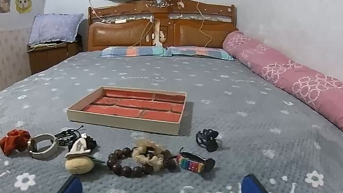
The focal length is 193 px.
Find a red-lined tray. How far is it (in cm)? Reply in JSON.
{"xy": [122, 122], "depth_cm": 48.9}
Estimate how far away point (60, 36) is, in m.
1.811
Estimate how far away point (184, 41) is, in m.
2.014
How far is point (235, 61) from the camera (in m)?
1.651
